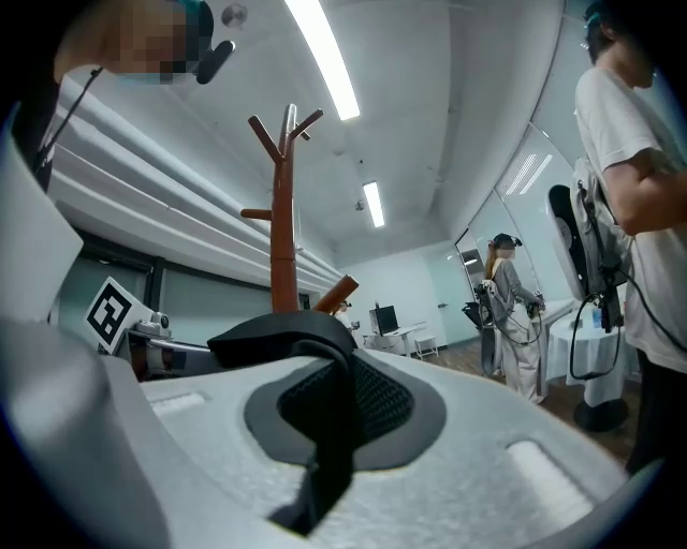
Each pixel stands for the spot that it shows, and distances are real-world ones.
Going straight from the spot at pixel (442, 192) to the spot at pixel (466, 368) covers 3.80 meters.
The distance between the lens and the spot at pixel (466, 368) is 2.10 meters.
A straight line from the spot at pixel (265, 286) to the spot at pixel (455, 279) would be 4.23 meters long.
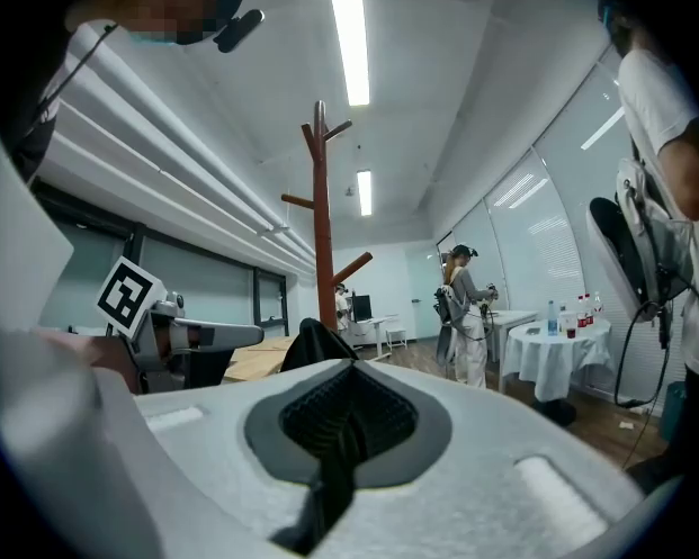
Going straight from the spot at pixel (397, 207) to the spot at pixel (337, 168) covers 2.18 meters.
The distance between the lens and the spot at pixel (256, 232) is 1.97 meters.
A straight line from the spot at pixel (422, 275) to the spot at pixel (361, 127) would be 3.54 meters long.
